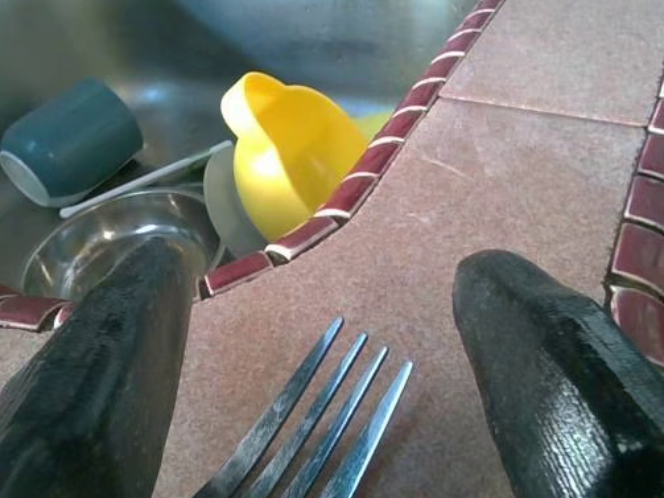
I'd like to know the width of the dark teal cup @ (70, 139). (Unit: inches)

About 3.1 inches.

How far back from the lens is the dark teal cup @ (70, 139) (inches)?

About 16.4 inches.

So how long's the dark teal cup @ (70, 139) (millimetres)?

About 109 millimetres.

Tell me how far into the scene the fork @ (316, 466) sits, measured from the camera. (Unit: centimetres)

About 9.7 centimetres.

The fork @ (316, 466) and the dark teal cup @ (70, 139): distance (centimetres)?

About 38.2 centimetres.

